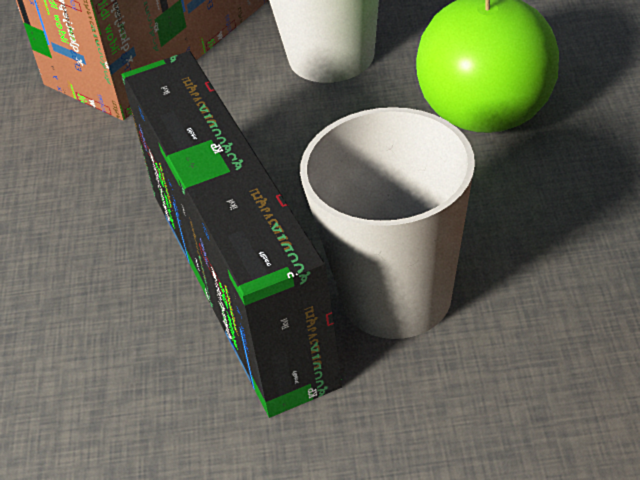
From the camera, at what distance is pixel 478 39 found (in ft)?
2.059

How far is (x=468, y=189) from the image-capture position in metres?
0.524

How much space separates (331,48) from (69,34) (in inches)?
6.01

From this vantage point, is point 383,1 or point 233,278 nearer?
point 233,278

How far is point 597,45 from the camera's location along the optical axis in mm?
723

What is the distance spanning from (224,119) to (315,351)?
0.400 ft

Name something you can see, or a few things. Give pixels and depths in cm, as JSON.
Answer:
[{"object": "box", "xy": [236, 234], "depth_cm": 51.6}]

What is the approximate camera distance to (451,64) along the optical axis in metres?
0.633

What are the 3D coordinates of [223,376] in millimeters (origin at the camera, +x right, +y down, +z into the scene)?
(-47, 66, 574)

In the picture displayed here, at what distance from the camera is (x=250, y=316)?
0.502m

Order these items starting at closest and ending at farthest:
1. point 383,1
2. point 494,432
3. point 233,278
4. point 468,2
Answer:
1. point 233,278
2. point 494,432
3. point 468,2
4. point 383,1

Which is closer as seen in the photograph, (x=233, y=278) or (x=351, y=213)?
(x=233, y=278)

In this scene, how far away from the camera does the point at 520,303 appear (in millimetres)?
587

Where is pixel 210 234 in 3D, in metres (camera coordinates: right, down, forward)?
(-0.048, -0.002, 0.518)

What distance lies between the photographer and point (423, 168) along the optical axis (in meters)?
0.572

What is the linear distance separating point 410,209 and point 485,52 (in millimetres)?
99

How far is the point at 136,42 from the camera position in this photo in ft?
2.290

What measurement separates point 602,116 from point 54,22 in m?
0.321
